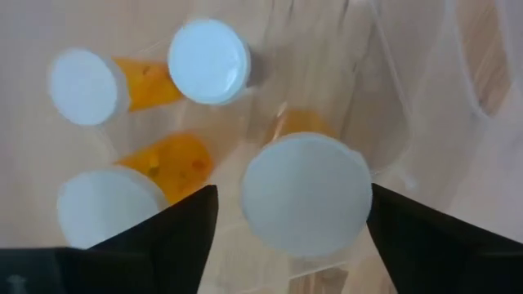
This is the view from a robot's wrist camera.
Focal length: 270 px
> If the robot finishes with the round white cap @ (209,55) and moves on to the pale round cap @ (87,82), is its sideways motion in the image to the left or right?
left
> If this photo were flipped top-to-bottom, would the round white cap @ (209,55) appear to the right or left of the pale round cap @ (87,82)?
right
